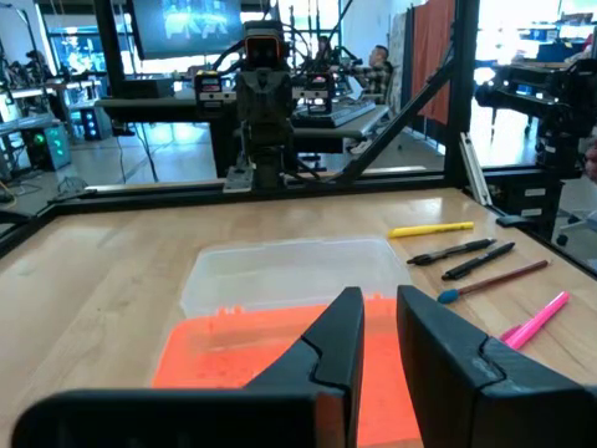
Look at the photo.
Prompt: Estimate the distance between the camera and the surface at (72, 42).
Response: Around 415.2 cm.

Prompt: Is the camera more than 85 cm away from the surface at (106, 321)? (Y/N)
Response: N

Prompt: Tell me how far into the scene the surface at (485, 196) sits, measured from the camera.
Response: Around 68.4 cm.

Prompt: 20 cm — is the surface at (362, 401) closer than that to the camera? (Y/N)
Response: N

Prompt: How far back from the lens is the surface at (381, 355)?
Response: That's 34.3 cm.

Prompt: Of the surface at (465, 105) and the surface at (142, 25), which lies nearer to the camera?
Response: The surface at (465, 105) is in front.

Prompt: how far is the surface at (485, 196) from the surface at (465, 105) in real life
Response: Best guess: 18.0 cm.

